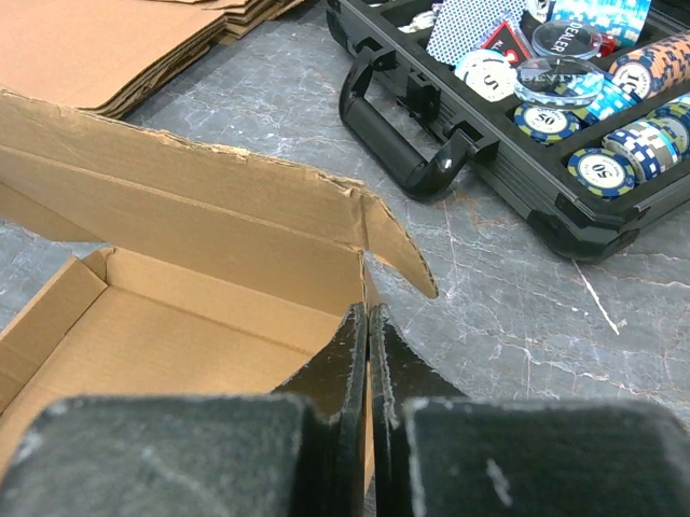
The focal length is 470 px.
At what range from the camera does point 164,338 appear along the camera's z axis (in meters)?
0.281

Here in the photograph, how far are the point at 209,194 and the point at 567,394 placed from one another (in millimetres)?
215

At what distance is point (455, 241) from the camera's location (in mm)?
315

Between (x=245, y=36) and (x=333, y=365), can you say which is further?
(x=245, y=36)

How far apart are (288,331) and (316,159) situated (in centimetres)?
15.7

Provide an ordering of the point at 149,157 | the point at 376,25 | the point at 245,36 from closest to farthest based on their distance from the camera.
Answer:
the point at 149,157 < the point at 376,25 < the point at 245,36

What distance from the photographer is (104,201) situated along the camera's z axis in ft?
0.645

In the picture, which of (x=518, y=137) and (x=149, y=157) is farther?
(x=518, y=137)

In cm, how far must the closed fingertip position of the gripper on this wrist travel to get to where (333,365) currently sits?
5.7

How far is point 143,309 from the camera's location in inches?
11.51

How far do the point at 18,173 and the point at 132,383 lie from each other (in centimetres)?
12.6

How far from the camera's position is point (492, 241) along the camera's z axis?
31.3 centimetres

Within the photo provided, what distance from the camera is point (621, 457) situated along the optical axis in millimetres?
30

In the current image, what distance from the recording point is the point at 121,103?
395mm

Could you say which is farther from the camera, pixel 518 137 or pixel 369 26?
pixel 369 26

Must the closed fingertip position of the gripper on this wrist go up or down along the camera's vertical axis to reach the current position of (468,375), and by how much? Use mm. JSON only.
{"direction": "down", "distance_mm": 49}

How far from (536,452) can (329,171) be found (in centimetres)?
34.1

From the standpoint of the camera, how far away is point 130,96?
1.311 ft

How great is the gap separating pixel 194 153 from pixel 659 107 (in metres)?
0.299

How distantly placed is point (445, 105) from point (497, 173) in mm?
62

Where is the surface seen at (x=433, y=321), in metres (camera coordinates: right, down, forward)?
(0.054, 0.038, 0.281)

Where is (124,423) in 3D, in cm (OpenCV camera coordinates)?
(-1.5, 1.2, 3.4)

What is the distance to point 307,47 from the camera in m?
0.464

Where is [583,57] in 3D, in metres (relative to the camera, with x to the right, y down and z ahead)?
(0.173, -0.146, 0.326)

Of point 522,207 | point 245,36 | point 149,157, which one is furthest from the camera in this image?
point 245,36

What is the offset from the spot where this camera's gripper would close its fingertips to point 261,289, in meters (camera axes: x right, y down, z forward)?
(-0.053, -0.001, 0.106)

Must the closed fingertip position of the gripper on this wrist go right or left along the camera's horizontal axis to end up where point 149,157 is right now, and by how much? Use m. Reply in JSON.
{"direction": "left", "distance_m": 0.067}
